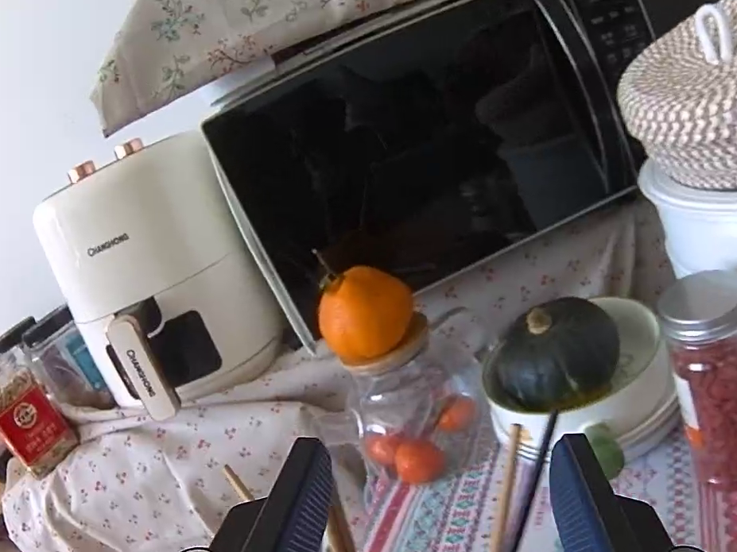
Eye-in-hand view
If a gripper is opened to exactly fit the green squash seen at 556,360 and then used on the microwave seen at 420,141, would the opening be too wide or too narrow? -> too narrow
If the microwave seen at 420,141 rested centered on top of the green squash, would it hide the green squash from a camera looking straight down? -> yes
